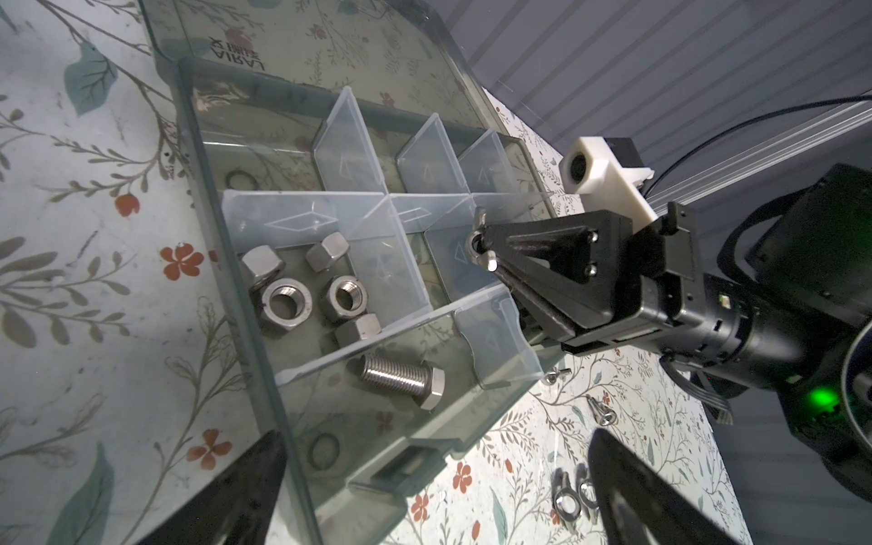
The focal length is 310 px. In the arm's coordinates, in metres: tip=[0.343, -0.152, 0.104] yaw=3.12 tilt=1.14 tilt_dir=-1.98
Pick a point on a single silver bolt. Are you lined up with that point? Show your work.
Single silver bolt: pixel (401, 379)
Going straight down, the gripper lands at: (327, 452)
Gap right in the picture ≈ 0.029 m
Gap up in the picture ≈ 0.034 m
Picture right, in the arm's axes = (cos(yaw), sin(yaw)) = (cos(3.12), sin(3.12)) = (-1.000, 0.022)
Picture up, in the arm's axes = (-sin(yaw), cos(yaw)) = (-0.022, -1.000)
Move = gap right × picture right + gap up × picture up = 0.029 × (-1.000, 0.022) + 0.034 × (-0.022, -1.000) = (-0.030, -0.033) m
New position = tip + move = (0.343, -0.152) + (-0.030, -0.033) = (0.313, -0.185) m
Length of the move = √((-0.030)² + (-0.033)²) = 0.045 m
Lined up (within 0.02 m)? 0.045 ≥ 0.02, so no
